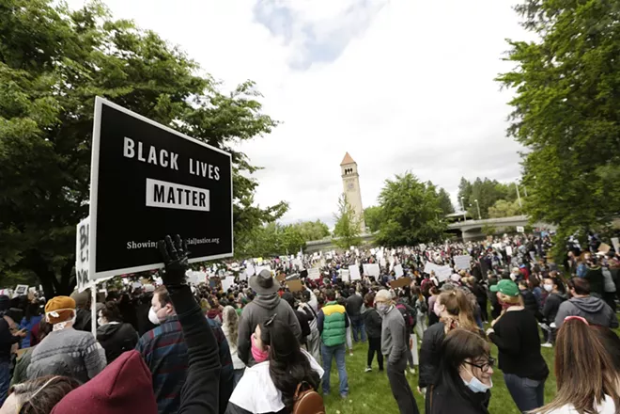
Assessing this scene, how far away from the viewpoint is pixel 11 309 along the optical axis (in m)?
7.36

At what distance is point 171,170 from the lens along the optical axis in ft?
6.48

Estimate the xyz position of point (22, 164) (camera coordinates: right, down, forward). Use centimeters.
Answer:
(-704, -105, 766)

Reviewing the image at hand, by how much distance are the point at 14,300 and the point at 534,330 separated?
14027 millimetres

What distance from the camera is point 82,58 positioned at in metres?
9.38

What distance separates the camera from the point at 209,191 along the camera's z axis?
2348 mm

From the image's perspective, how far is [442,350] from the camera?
250 cm

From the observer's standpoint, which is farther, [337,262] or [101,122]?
[337,262]

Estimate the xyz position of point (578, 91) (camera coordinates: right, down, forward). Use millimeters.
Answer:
(10128, -4345, 11828)

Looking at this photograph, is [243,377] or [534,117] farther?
[534,117]

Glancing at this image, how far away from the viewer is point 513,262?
18.7 meters

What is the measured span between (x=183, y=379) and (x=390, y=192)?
4831 cm

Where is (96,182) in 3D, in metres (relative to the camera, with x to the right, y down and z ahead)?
(-1.00, -0.12, 1.47)

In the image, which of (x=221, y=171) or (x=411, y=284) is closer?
(x=221, y=171)

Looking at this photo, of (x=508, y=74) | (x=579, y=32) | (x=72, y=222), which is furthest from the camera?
(x=508, y=74)

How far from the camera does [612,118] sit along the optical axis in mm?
11648

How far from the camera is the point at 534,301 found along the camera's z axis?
7.13 metres

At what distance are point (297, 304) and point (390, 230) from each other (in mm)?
39770

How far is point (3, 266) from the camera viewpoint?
23.3ft

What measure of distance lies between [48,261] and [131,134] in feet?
34.8

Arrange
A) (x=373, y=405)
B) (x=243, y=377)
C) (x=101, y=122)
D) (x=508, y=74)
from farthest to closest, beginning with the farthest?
(x=508, y=74)
(x=373, y=405)
(x=243, y=377)
(x=101, y=122)

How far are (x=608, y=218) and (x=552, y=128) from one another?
12.7 ft

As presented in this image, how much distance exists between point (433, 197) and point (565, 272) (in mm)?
31837
